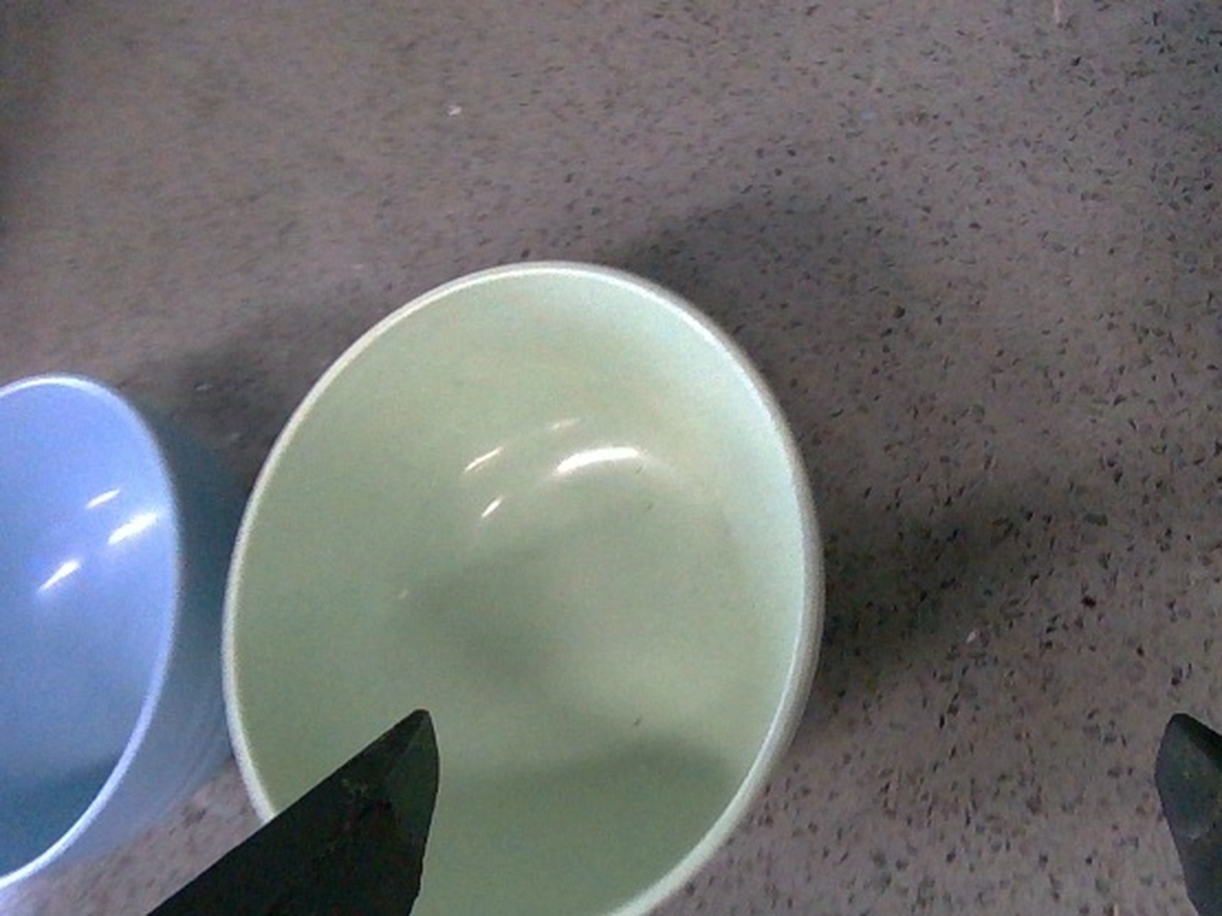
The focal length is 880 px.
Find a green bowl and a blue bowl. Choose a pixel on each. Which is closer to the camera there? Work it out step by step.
Green bowl: pixel (531, 527), depth ≈ 22.7 cm
Blue bowl: pixel (119, 516), depth ≈ 27.8 cm
Depths: 22.7 < 27.8
Closer to the camera: green bowl
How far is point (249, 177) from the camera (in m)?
0.310
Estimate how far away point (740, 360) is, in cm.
15.4
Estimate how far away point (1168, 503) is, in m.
0.178
